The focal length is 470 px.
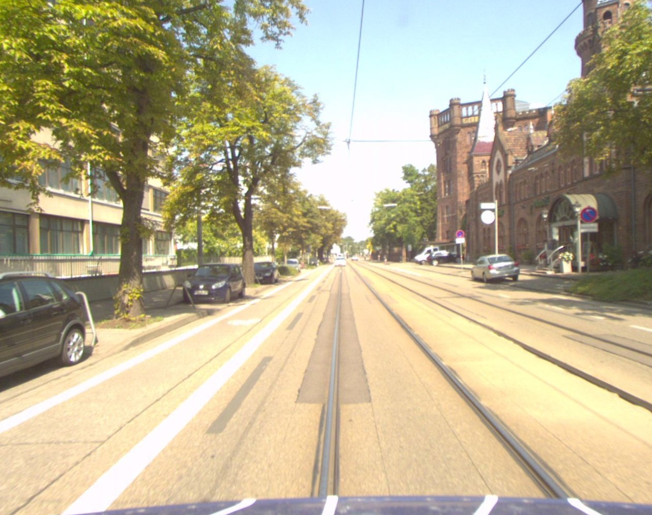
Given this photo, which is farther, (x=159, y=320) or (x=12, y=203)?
(x=12, y=203)

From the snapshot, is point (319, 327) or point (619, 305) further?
point (619, 305)

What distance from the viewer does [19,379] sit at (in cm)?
636

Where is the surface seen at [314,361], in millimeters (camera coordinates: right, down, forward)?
(-173, 1662, 7523)

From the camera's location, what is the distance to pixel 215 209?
27386 mm

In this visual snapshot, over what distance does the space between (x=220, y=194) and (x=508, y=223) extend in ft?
85.0

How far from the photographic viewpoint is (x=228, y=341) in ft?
32.5

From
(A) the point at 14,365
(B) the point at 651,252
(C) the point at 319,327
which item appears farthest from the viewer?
(B) the point at 651,252

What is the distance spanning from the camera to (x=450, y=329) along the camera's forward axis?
32.9ft

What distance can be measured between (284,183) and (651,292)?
19.8 meters

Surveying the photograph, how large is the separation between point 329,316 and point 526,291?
11.6m

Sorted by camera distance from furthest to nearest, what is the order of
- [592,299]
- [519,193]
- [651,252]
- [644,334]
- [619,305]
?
[519,193]
[651,252]
[592,299]
[619,305]
[644,334]

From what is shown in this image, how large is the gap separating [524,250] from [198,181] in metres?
26.8

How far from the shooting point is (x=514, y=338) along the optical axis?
897 centimetres

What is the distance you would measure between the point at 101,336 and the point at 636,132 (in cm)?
1759

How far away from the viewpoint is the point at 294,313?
14.1m

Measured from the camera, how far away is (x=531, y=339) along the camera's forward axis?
8798 mm

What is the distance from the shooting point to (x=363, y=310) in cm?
1412

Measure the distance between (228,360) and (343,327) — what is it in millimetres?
3569

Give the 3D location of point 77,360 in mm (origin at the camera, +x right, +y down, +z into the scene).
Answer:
(-4008, 1665, 7672)

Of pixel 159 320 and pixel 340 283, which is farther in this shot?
pixel 340 283

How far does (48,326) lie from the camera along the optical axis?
7.04 meters

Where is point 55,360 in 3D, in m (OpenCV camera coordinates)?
(-4.10, 1.57, 7.21)
